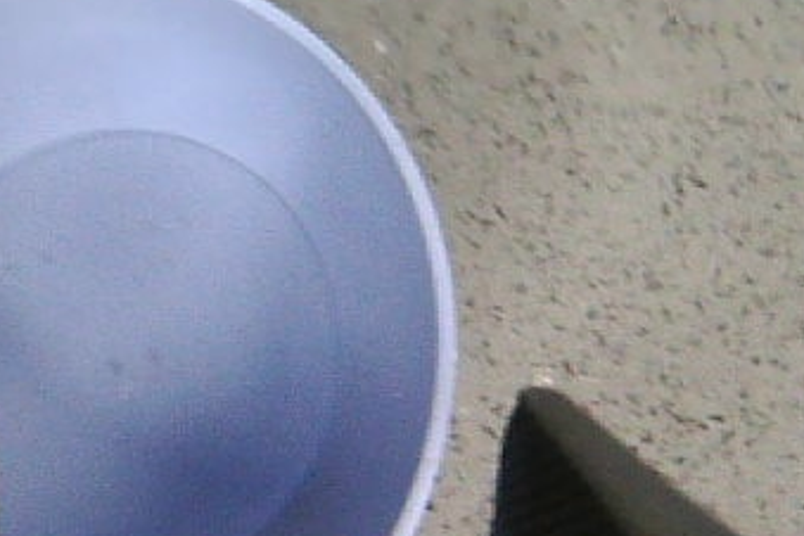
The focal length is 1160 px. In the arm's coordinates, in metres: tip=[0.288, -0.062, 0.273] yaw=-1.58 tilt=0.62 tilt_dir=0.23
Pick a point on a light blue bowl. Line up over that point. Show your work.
Light blue bowl: pixel (74, 193)
Where the gripper would land: (355, 464)
Offset right in the picture ~ -0.069 m
Offset up in the picture ~ 0.065 m
Picture right, in the arm's axes = (cos(yaw), sin(yaw)) = (cos(-1.58), sin(-1.58)) = (-0.009, -1.000)
Picture up, in the arm's axes = (-sin(yaw), cos(yaw)) = (1.000, -0.009)
Move = offset right * picture right + offset up * picture up = -0.069 * (-0.009, -1.000) + 0.065 * (1.000, -0.009) = (0.066, 0.068) m
Goal = tip + move = (0.288, -0.062) + (0.066, 0.068) = (0.354, 0.006) m
Length of the move = sqrt(0.066**2 + 0.068**2) = 0.095 m
Lined up before the move (within 0.02 m)? 0.095 >= 0.02, so no
